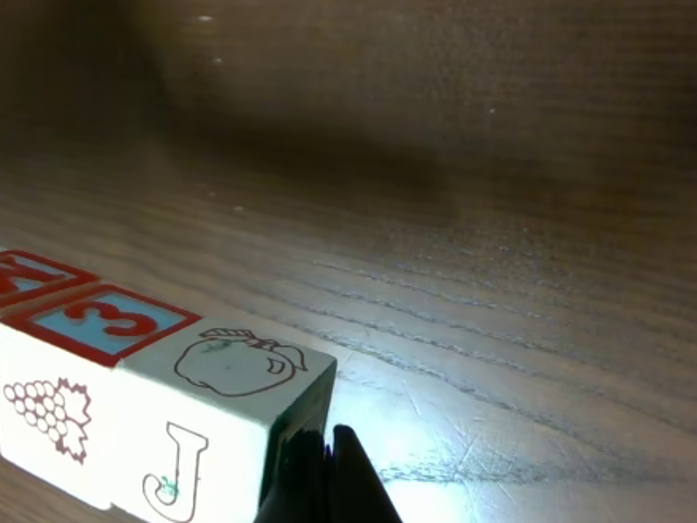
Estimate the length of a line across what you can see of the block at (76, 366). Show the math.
Real size ≈ 4.3 cm
Edges: (28, 469), (114, 286)
Size in pixels = √((114 − 28)² + (469 − 286)²) = 202 px
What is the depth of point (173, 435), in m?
0.088
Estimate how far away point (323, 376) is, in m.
0.102
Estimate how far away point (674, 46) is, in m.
0.144
